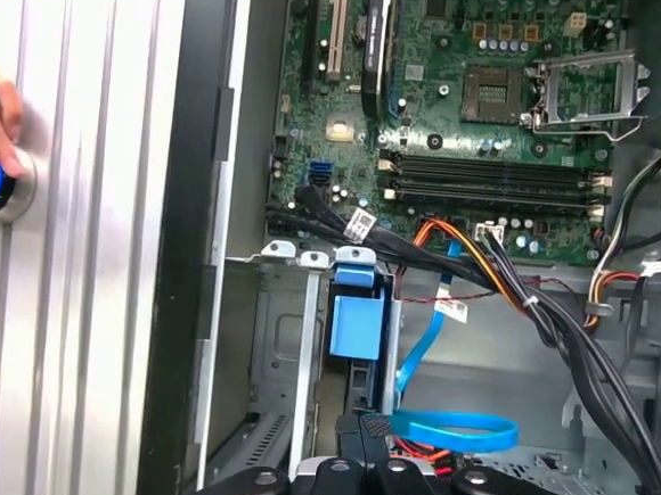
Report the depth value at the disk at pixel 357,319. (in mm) Roughly 195mm from the viewpoint.
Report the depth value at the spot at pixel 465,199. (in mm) Roughly 307mm from the viewpoint.
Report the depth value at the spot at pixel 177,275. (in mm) Roughly 187mm from the viewpoint.
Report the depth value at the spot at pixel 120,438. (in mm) Roughly 369mm from the viewpoint.
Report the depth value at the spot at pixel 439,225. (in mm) Roughly 300mm from the viewpoint.
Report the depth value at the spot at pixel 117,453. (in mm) Roughly 368mm from the viewpoint.
